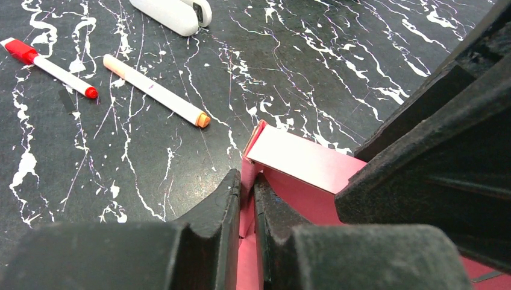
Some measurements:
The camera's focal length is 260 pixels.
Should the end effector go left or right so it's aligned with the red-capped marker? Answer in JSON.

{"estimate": "left"}

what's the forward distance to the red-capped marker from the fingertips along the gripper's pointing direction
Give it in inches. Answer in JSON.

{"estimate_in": 5.2}

